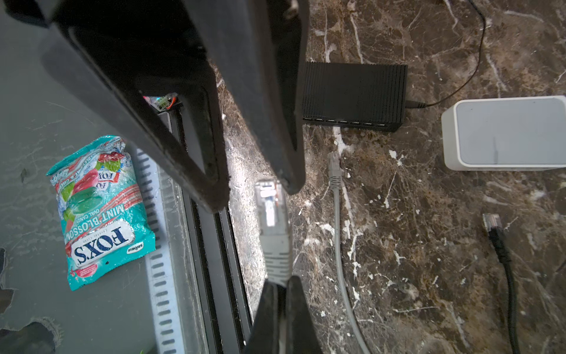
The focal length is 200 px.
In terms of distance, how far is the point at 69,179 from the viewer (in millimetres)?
272

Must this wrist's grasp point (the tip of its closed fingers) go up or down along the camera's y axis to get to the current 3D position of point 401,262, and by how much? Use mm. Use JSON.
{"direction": "down", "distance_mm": 41}

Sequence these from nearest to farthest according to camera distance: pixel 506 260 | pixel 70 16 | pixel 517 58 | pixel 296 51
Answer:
1. pixel 70 16
2. pixel 296 51
3. pixel 506 260
4. pixel 517 58

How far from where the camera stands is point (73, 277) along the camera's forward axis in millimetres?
264

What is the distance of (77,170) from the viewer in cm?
27.5

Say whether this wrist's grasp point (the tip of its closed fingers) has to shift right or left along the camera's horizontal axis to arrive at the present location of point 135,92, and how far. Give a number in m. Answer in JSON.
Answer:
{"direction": "left", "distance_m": 0.054}

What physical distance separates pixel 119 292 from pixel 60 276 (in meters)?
0.103

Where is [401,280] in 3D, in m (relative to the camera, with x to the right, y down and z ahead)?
(0.132, 0.110, 0.221)

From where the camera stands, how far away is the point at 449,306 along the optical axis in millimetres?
211

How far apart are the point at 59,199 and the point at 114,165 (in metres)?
0.091

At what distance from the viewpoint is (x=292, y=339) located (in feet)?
0.198

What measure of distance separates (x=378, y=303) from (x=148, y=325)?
28.8 centimetres

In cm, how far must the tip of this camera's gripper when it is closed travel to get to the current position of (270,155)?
6.1

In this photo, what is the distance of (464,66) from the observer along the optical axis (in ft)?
0.789

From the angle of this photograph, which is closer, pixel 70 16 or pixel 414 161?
pixel 70 16

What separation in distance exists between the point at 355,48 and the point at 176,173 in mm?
279

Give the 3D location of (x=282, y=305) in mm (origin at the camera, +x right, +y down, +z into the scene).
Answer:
(0, 49, 80)

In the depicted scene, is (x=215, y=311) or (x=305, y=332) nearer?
(x=305, y=332)

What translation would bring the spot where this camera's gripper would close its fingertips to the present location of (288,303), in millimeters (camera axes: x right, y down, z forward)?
(3, -3, -16)

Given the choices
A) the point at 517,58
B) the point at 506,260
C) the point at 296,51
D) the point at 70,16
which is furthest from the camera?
the point at 517,58

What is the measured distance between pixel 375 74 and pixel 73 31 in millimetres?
250

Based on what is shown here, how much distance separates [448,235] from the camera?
0.720 feet

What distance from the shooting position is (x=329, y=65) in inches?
9.46

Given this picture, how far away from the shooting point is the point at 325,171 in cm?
25.0

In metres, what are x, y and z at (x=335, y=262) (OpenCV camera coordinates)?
(0.062, 0.097, 0.234)

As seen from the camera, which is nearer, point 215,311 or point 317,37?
point 215,311

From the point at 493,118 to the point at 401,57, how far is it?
0.119 metres
